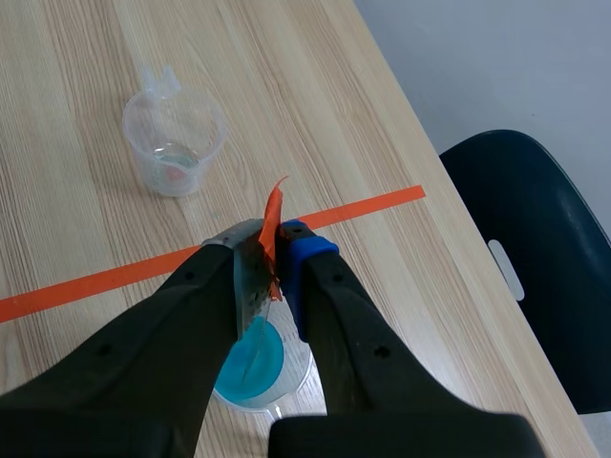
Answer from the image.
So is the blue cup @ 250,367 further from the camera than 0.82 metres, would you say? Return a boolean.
false
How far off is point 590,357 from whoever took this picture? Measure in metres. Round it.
0.52 metres
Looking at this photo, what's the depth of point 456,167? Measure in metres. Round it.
0.63 metres
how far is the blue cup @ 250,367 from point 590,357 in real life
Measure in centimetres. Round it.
48 centimetres
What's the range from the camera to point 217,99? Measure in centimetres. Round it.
48 centimetres
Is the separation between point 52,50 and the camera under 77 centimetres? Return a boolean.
true
